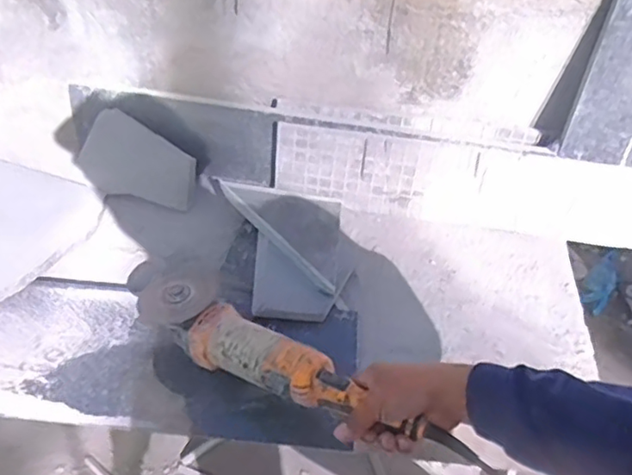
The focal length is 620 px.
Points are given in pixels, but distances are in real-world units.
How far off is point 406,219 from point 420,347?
242mm

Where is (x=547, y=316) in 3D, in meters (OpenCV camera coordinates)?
(0.338, 0.116, 0.900)

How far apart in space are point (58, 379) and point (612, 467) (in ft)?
2.061

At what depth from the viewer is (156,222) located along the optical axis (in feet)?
3.225

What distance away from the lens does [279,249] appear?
897 millimetres

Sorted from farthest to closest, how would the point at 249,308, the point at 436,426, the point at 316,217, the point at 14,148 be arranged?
the point at 14,148, the point at 316,217, the point at 249,308, the point at 436,426

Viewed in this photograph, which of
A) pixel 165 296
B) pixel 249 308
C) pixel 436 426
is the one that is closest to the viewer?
pixel 436 426

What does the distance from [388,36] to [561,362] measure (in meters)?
0.522

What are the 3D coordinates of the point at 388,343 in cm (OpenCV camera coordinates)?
(10.1, 14.7, 85.3)

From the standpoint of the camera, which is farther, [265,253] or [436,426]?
[265,253]

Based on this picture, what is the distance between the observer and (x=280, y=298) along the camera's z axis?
85.4 cm

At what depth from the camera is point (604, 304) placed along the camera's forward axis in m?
1.831

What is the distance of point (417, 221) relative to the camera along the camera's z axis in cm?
101.2

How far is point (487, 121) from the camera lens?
983 millimetres

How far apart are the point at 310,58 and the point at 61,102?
444 mm

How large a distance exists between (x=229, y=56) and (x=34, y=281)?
0.441 meters

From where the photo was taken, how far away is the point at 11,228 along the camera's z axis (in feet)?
2.973

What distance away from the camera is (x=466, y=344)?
0.858 m

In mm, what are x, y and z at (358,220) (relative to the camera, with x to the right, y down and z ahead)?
(71, -29, 1025)

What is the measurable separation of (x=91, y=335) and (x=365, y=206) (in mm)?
468

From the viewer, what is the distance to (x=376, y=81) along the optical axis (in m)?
0.956

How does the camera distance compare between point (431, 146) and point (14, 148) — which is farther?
point (14, 148)

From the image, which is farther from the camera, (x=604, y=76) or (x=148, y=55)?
(x=148, y=55)
